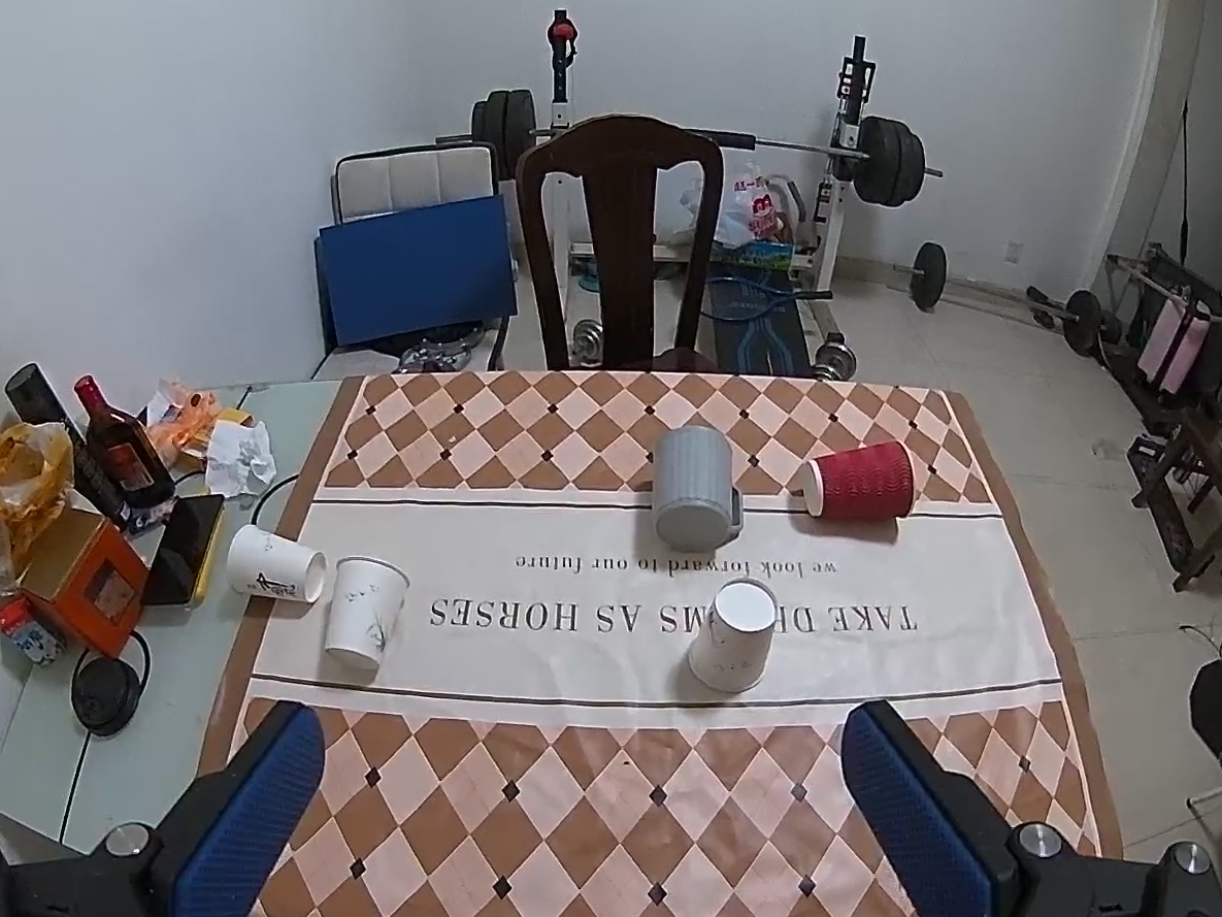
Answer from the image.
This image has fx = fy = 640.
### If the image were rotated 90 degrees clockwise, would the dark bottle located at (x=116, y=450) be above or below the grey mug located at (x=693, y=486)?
above

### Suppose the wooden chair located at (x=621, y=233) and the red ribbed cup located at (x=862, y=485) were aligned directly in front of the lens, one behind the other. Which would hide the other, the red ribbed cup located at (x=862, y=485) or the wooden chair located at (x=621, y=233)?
the red ribbed cup

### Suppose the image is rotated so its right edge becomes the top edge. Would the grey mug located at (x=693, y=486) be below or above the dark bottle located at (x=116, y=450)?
above

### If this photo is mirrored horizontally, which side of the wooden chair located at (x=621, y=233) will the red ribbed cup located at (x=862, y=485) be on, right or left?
left

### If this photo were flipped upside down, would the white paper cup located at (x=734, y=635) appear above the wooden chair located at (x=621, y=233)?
yes

